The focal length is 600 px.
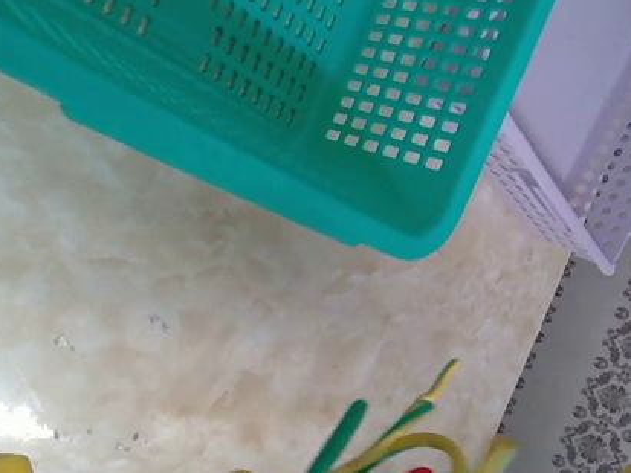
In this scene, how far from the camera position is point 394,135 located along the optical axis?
334 millimetres

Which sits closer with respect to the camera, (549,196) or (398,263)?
(549,196)

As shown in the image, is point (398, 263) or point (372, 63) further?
point (398, 263)

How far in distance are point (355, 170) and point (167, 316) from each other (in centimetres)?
13.5

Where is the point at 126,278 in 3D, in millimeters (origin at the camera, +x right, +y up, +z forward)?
(-100, -22, 318)

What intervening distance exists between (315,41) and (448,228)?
0.441ft

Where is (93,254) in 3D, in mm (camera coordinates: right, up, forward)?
(-112, -9, 304)

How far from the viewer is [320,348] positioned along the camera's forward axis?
42.6 centimetres

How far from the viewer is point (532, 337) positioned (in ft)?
2.060

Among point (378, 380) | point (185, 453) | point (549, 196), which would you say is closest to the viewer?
point (185, 453)

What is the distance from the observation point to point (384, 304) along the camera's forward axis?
1.501 feet

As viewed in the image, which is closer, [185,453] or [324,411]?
[185,453]

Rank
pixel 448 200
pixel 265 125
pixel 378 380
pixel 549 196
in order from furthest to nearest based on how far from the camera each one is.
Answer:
1. pixel 378 380
2. pixel 549 196
3. pixel 265 125
4. pixel 448 200

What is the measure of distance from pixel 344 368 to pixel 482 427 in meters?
0.243

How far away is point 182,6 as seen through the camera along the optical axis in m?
0.298

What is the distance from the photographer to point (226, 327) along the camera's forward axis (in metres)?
0.368

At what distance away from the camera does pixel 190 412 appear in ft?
1.206

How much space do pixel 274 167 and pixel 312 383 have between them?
0.240 meters

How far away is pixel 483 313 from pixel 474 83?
0.955 feet

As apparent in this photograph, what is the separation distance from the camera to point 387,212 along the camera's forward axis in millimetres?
305

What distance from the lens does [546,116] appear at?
527mm

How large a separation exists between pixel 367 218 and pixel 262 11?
13.4 centimetres

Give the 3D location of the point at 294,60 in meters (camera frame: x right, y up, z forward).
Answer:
(-0.012, 0.099, 0.346)
